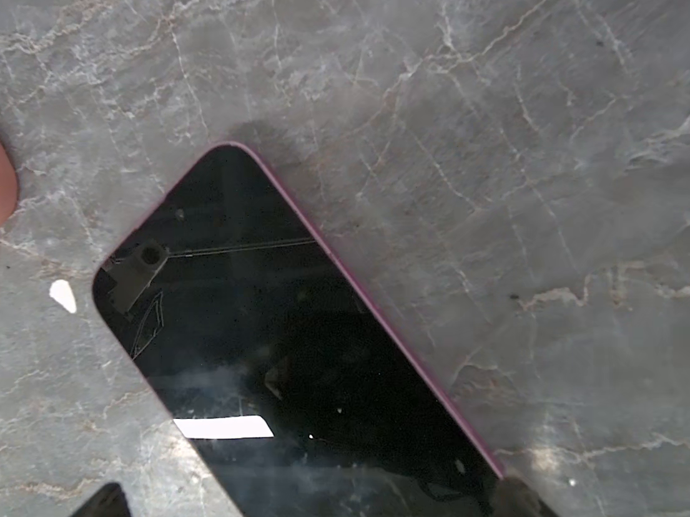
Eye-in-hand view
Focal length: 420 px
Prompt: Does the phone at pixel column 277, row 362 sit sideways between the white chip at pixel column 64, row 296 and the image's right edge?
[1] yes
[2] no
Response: 1

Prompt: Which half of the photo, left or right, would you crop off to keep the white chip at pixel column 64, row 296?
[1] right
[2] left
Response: 1

